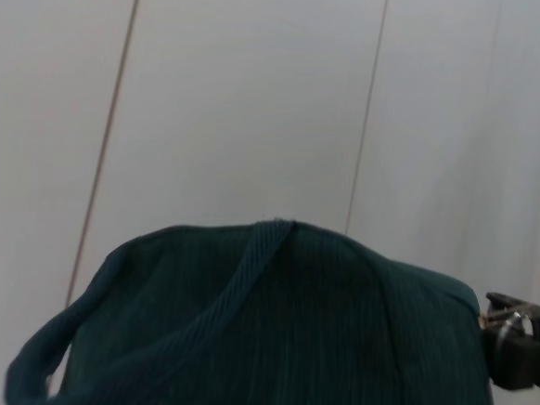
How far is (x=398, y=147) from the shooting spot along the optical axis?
84.9 cm

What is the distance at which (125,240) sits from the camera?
522mm

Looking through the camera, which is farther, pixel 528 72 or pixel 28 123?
pixel 528 72

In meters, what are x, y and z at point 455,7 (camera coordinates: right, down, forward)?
(0.308, -0.324, 0.948)

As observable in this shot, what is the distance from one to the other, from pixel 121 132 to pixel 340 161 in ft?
1.080

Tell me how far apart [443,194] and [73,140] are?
2.185 ft

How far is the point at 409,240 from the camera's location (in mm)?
888

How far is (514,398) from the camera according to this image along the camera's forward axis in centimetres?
124.9

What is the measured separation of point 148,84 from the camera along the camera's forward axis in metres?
0.528

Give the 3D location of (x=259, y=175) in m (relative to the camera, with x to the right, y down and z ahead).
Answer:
(-0.012, -0.031, 0.641)

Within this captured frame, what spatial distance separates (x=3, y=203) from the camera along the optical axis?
442mm

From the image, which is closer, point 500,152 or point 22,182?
point 22,182

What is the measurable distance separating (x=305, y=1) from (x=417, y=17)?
0.861ft

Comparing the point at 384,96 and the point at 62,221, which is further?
the point at 384,96

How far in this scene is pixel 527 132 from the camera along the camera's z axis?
1.209 m

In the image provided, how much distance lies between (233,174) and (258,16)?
0.177 meters

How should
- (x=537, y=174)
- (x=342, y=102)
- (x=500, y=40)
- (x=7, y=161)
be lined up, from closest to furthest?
1. (x=7, y=161)
2. (x=342, y=102)
3. (x=500, y=40)
4. (x=537, y=174)

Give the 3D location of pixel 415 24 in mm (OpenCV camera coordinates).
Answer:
(220, -270, 861)

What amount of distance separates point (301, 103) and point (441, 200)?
1.267ft

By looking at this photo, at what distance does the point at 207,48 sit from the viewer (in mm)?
576

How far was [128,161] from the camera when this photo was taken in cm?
51.8

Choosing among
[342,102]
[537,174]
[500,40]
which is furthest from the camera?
[537,174]

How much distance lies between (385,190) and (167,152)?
392 mm
